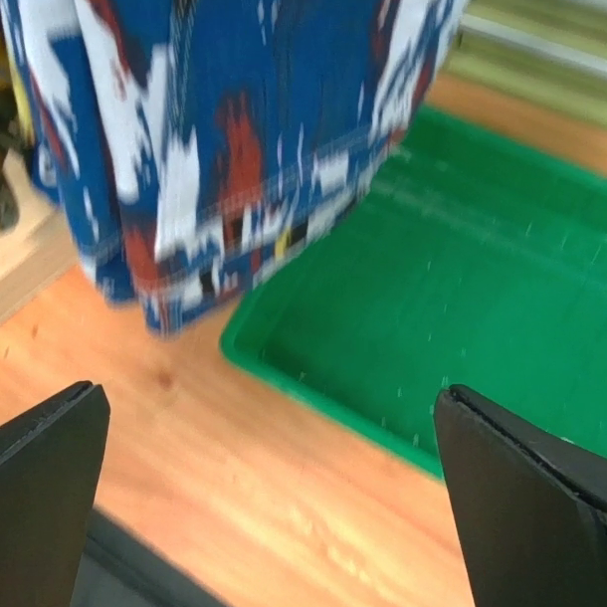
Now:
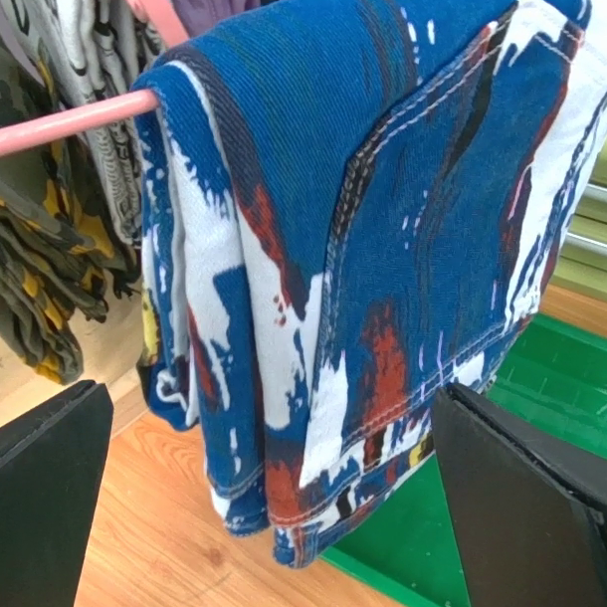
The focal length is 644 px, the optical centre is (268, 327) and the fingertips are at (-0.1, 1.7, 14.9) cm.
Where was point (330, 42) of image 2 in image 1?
out of view
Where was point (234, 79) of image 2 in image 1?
out of view
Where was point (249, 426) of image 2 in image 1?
[103, 195]
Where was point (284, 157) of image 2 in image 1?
out of view
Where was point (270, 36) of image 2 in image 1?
out of view
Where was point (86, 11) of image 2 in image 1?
out of view
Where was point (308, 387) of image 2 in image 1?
[157, 162]
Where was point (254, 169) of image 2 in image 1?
out of view
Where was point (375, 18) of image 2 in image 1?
out of view
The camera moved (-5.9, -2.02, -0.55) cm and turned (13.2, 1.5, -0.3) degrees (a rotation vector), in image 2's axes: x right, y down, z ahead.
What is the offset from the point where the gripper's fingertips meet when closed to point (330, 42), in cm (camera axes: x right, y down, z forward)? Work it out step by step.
Same point in image 1: out of view, so can't triangulate
Estimated depth ≈ 14.5 cm
Right of the camera = (x - centre x) * depth / focal length = (330 - 268) * 14.5 / 644 = 1.4 cm
Down from the camera = (y - centre y) * depth / focal length = (42 - 327) * 14.5 / 644 = -6.4 cm
From the fingertips = (right, down, depth) - fingertips = (1.4, -6.4, 14.5) - (-0.1, 1.7, 14.9) = (1.5, -8.1, -0.4) cm
Is that point where the fingertips would close? no
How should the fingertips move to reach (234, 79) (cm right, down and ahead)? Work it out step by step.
Same point in image 1: out of view, so can't triangulate
Estimated depth ≈ 13.4 cm
Right of the camera = (x - centre x) * depth / focal length = (234 - 268) * 13.4 / 644 = -0.7 cm
Down from the camera = (y - centre y) * depth / focal length = (79 - 327) * 13.4 / 644 = -5.2 cm
From the fingertips = (right, down, depth) - fingertips = (-0.7, -5.2, 13.4) - (-0.1, 1.7, 14.9) = (-0.6, -6.9, -1.5) cm
Is that point where the fingertips would close? no
